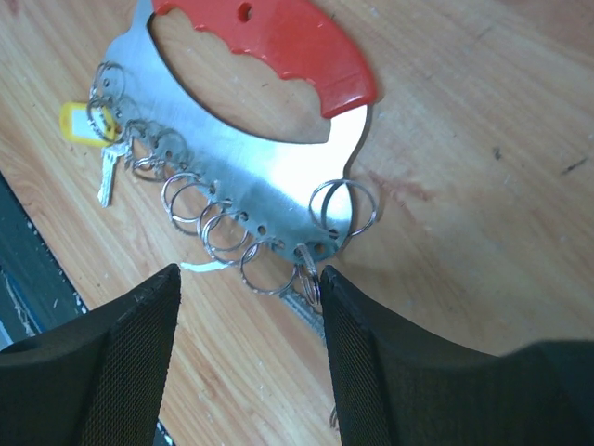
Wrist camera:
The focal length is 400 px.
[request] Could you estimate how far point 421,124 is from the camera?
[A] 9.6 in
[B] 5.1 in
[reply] B
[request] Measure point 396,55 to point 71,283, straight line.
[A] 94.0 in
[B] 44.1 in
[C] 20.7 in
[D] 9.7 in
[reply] D
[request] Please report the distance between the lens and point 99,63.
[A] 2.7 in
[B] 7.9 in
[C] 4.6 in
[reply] B
